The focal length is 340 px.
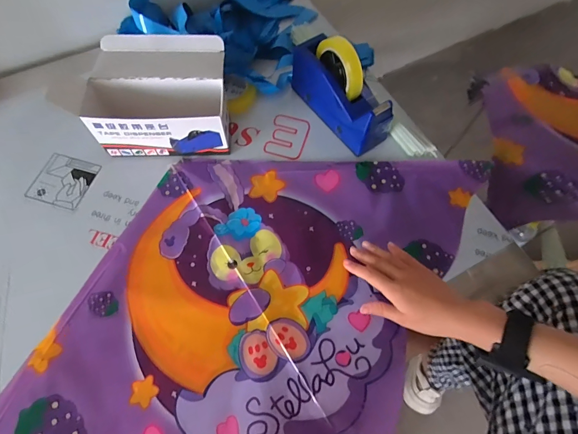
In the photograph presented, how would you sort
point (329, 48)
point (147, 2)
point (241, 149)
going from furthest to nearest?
point (147, 2) → point (241, 149) → point (329, 48)

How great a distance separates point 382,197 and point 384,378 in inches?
10.99

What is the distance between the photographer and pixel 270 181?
581mm

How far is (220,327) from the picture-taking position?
48.0 centimetres

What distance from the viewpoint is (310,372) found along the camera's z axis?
457 millimetres

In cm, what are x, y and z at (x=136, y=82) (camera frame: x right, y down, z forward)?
(-23.8, -21.1, 53.4)

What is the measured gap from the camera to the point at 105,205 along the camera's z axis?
559 mm

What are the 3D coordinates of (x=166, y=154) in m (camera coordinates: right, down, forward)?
(-0.213, -0.109, 0.592)

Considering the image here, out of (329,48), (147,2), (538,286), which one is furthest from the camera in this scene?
(147,2)

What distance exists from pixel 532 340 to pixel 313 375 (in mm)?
258

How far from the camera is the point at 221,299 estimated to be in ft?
1.628

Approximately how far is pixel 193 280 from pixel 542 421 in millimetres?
467

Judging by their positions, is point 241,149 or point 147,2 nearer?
point 241,149

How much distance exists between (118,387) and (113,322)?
8.4 cm

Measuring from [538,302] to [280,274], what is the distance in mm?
350

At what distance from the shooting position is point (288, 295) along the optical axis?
0.500 m

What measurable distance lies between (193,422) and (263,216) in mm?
300

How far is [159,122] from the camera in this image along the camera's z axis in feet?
1.697

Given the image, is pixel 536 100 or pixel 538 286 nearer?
pixel 538 286

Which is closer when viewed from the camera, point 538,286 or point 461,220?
point 538,286

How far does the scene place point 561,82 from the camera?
76.9 cm

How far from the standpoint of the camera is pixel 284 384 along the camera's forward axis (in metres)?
0.450

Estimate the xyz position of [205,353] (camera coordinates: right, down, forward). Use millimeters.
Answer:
(-114, 186, 467)
